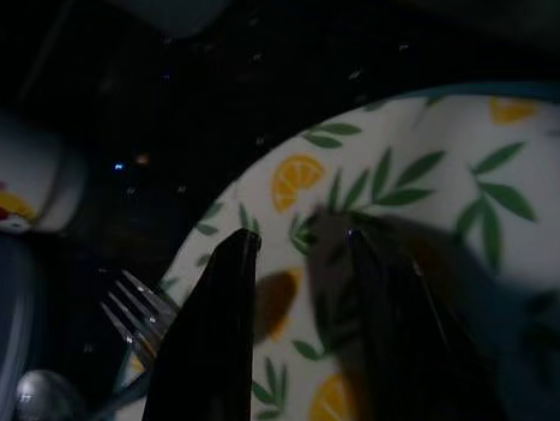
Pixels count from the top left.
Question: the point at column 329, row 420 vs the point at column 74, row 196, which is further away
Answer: The point at column 74, row 196.

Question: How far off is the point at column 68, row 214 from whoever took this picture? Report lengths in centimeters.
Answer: 31.0 centimeters.

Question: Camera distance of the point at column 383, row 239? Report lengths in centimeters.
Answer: 10.4 centimeters.

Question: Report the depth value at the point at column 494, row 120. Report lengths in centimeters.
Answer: 10.6 centimeters.

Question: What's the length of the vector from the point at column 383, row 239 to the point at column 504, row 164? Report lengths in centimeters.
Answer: 2.9 centimeters.

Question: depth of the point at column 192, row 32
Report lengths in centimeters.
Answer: 25.9 centimeters.

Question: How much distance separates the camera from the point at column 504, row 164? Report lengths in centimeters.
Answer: 10.2 centimeters.

